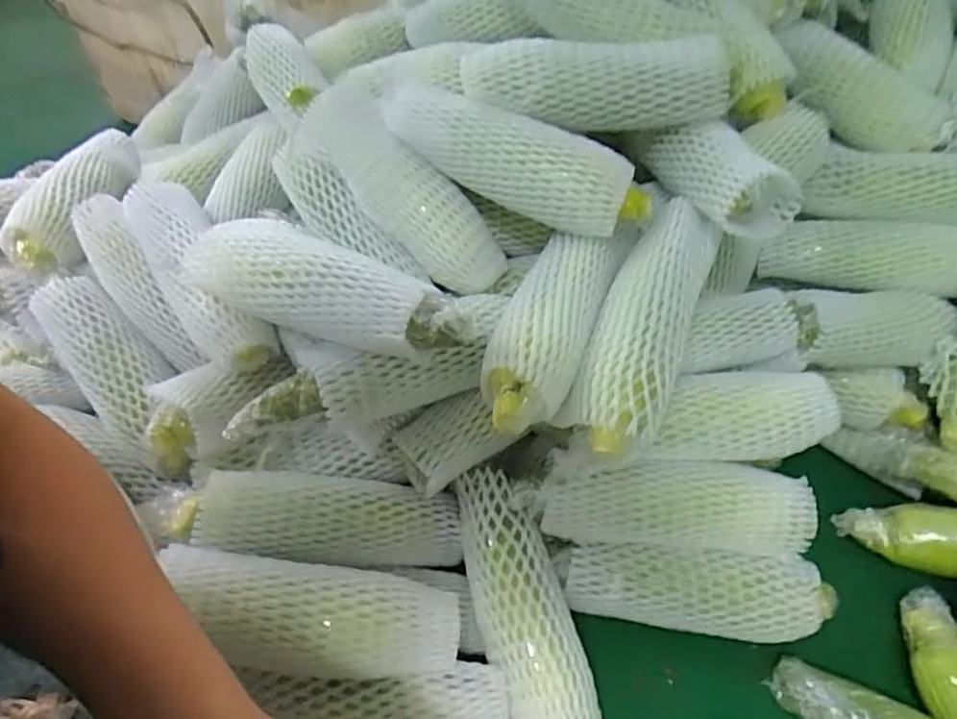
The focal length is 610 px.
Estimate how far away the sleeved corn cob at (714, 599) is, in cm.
48.3
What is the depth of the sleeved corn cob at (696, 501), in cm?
48.4
